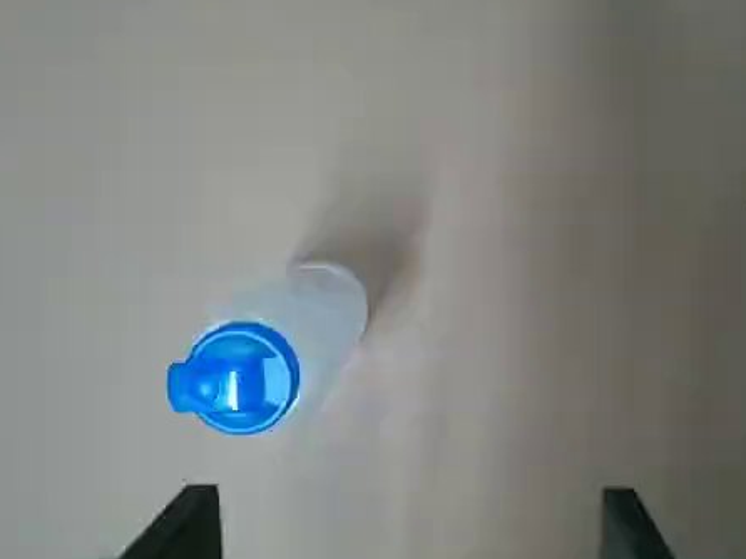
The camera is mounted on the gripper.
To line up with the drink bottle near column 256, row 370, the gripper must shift left.
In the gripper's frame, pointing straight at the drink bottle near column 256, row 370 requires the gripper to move down.
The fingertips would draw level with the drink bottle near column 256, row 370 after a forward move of 20 centimeters.
